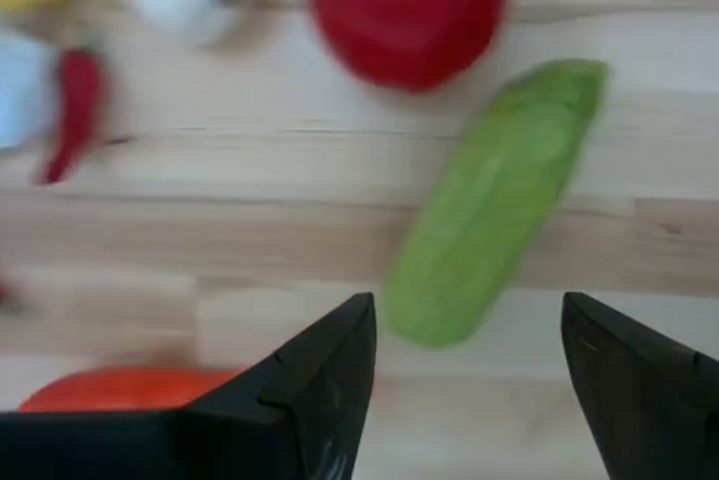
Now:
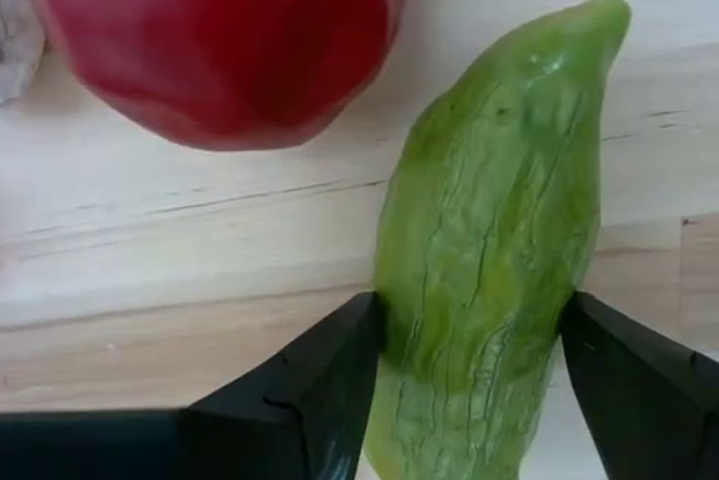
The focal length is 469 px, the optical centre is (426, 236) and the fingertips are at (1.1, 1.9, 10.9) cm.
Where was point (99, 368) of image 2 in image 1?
[209, 239]
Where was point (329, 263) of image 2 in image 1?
[394, 188]
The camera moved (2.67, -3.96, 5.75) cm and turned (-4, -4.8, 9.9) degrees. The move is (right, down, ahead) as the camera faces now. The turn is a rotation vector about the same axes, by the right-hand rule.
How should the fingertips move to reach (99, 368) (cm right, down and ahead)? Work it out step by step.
In image 1: (209, 239)
Lens distortion: small
Corrected for the turn = (209, 239) rotated by (4, 4.8, -9.9) degrees = (256, 240)
Parallax in x = 256 − 99 = 157 px
Pixels from centre = 256 − 426 = -170 px
Depth = (focal length × move right − pixels from centre × move ahead) / parallax = (469 × 2.67 − (-170) × 5.75) / 157 = (1252.23 − (-977.5)) / 157 = 2229.73 / 157 = 14.2 cm
Right of the camera = (x − centre x) × depth / focal length = (99 − 426) × 14.2 / 469 = -9.9 cm
Down from the camera = (y − centre y) × depth / focal length = (368 − 236) × 14.2 / 469 = 4.0 cm
From the fingertips = (right, down, depth) − fingertips = (-9.9, 4.0, 14.2) − (1.1, 1.9, 10.9) = (-11.0, 2.1, 3.3) cm
Between the fingers? no
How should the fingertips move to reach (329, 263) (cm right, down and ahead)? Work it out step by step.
In image 1: (394, 188)
Lens distortion: small
Corrected for the turn = (394, 188) rotated by (4, 4.8, -9.9) degrees = (422, 158)
Parallax in y = 158 − 263 = -105 px
Pixels from centre = 158 − 236 = -78 px
Depth = (focal length × move down − pixels from centre × move ahead) / parallax = (469 × (-3.96) − (-78) × 5.75) / (-105) = (-1857.24 − (-448.5)) / (-105) = -1408.74 / (-105) = 13.4 cm
Right of the camera = (x − centre x) × depth / focal length = (329 − 426) × 13.4 / 469 = -2.8 cm
Down from the camera = (y − centre y) × depth / focal length = (263 − 236) × 13.4 / 469 = 0.8 cm
From the fingertips = (right, down, depth) − fingertips = (-2.8, 0.8, 13.4) − (1.1, 1.9, 10.9) = (-3.9, -1.1, 2.5) cm
Between the fingers? no
